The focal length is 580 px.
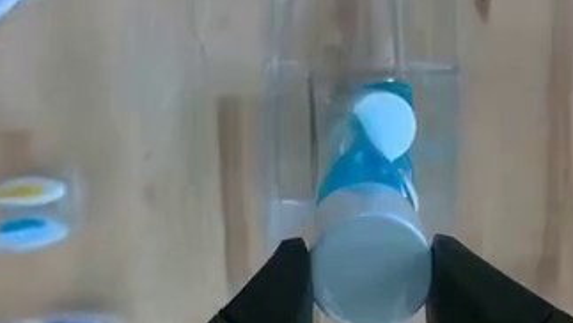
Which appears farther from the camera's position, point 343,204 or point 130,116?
point 130,116

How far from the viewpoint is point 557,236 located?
305mm

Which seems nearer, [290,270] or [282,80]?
[290,270]

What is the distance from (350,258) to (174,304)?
0.737ft

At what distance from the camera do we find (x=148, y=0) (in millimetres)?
268

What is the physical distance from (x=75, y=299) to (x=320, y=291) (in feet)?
0.78

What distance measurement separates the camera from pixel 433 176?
29.4 centimetres

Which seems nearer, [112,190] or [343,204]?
[343,204]

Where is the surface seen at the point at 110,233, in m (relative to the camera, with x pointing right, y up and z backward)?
(-0.088, -0.036, -0.296)

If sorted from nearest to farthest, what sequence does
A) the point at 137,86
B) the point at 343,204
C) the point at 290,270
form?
the point at 290,270
the point at 343,204
the point at 137,86

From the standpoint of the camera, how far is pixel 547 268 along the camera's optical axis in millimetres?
310

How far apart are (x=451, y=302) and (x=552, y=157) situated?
240 mm

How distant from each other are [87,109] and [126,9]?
50 mm

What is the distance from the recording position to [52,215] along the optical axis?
0.28 metres

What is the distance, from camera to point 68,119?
11.04 inches

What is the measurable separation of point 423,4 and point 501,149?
0.278 ft

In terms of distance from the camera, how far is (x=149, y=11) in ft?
0.88

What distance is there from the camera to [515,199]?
11.76 inches

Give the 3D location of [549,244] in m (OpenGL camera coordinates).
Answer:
(0.144, -0.045, -0.306)

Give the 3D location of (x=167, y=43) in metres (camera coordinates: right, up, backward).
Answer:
(-0.055, 0.055, -0.273)

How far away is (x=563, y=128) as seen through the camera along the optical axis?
0.29m

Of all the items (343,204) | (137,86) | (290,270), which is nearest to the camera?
(290,270)

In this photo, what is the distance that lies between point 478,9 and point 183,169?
163 mm
